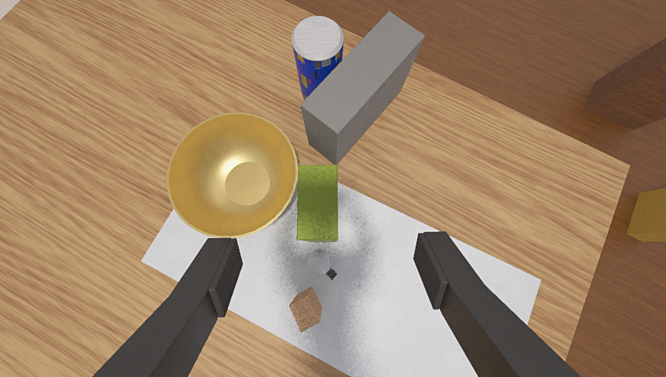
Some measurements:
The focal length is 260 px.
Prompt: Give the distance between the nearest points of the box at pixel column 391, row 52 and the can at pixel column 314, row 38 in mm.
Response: 14

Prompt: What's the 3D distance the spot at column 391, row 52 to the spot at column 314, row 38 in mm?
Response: 97

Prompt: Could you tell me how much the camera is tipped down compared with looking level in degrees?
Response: 78

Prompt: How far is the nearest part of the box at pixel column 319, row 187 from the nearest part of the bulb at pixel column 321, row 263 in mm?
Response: 12

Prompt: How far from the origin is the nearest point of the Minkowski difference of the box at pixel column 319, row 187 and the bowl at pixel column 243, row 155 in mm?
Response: 20

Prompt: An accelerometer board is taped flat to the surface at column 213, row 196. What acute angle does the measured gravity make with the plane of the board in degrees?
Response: 50

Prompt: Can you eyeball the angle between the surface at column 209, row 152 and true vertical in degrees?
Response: 36

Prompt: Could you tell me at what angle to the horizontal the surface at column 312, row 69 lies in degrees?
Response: 90

